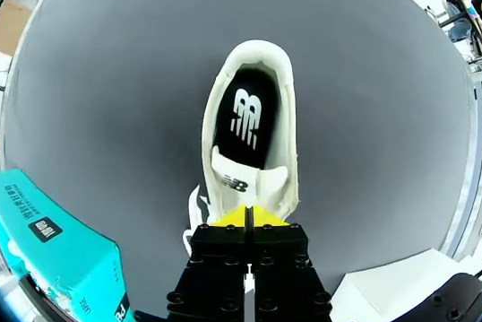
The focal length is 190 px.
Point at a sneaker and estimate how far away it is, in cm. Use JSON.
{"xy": [248, 128], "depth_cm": 19.5}
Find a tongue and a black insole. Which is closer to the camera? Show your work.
Tongue: at (253, 187), depth ≈ 12.4 cm
Black insole: at (250, 100), depth ≈ 19.4 cm
Comparison: 12.4 < 19.4
Closer: tongue
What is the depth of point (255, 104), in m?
0.20
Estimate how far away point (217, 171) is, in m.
0.13
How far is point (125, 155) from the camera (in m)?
0.22
